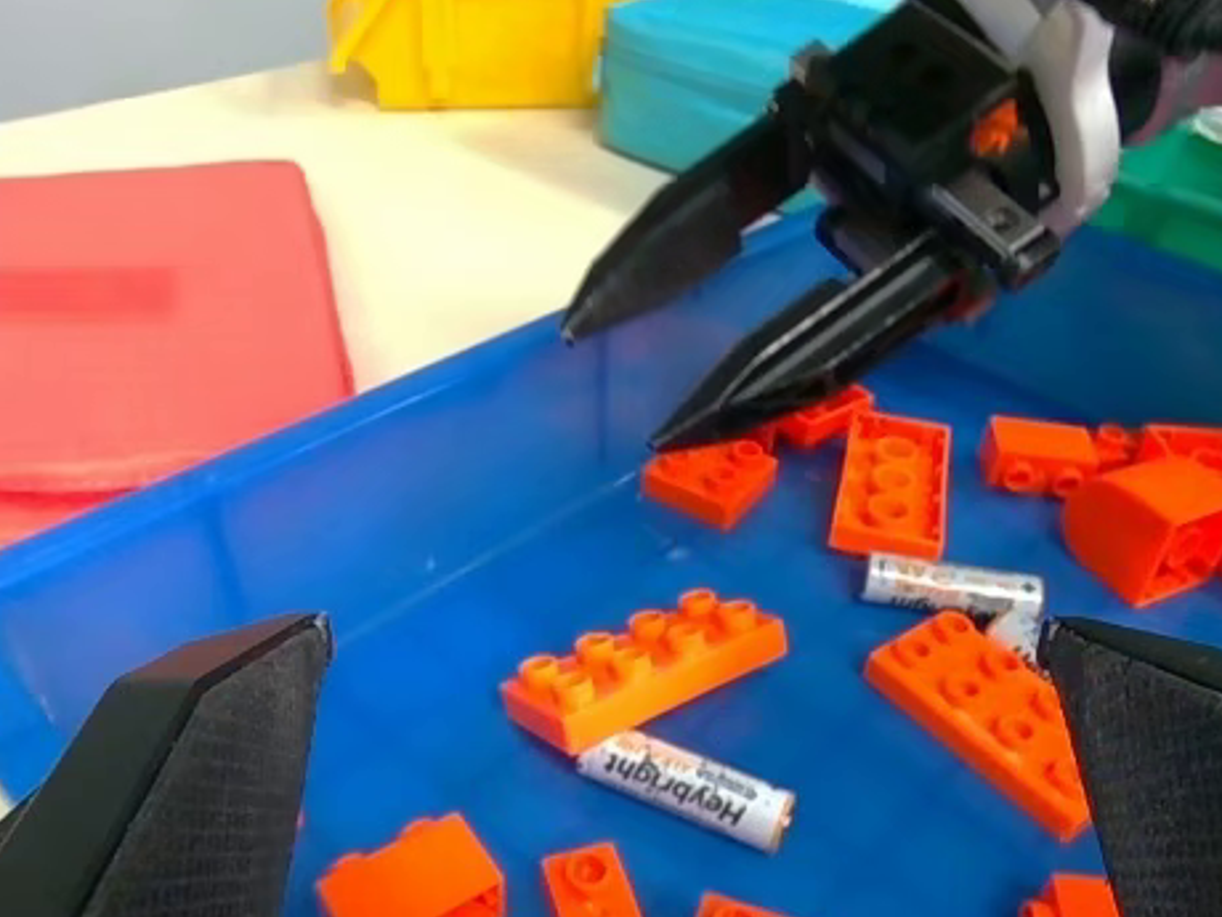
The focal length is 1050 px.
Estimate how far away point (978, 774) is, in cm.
23.7
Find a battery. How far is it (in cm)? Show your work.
Location: (678, 780)
Edges: (597, 747), (788, 826)
Span in the image = √((788 − 597)² + (826 − 747)²) = 207 px
True span ≈ 4.4 cm
Distance from the camera = focal length × true span / span in the image = 1050 × 4.4 / 207 = 22.3 cm
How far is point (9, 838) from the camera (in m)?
0.063
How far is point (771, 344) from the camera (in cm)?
22.5
